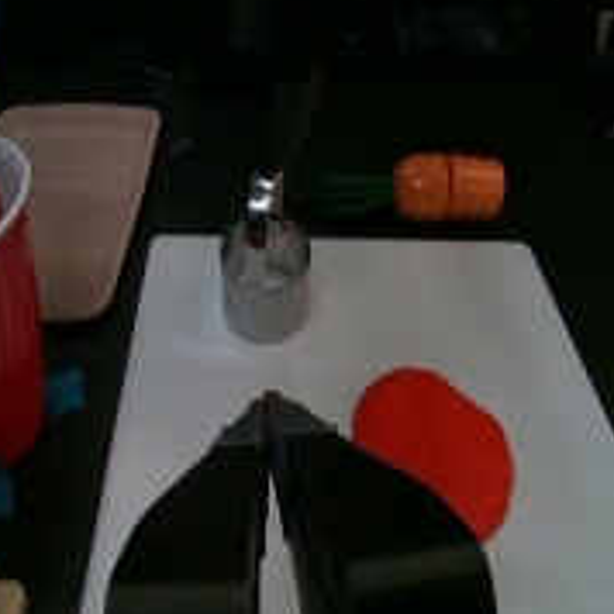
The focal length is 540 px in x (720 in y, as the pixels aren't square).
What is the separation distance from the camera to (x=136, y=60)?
0.541m

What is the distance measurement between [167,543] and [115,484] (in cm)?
20.2

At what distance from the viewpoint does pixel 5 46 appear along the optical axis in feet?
1.777

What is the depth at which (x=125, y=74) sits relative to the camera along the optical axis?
0.532 metres

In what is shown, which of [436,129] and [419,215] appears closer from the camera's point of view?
[419,215]

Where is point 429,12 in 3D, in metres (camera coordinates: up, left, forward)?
(0.260, -0.142, 0.655)

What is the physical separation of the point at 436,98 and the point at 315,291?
25.3cm

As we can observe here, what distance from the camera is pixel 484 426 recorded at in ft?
0.957

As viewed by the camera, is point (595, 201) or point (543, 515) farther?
point (595, 201)

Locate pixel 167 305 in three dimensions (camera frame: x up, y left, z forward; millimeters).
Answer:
(1, 90, 339)

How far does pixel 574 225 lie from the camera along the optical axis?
1.371ft

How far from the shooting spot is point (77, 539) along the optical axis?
243mm

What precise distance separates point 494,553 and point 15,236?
239mm

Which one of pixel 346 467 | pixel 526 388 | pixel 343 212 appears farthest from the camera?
pixel 343 212

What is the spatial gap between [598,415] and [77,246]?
33.6cm

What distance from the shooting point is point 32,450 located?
0.883ft

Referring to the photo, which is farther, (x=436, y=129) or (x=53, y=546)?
(x=436, y=129)

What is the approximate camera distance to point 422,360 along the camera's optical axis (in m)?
0.325

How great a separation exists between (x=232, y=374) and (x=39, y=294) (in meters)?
0.138

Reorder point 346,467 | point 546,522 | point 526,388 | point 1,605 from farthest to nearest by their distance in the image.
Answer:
point 526,388 > point 546,522 > point 1,605 > point 346,467

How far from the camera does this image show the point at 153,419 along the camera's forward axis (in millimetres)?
286

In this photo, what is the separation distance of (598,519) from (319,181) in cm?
24.1

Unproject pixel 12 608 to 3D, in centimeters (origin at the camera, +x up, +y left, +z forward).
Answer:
(-9.7, 12.6, 21.4)
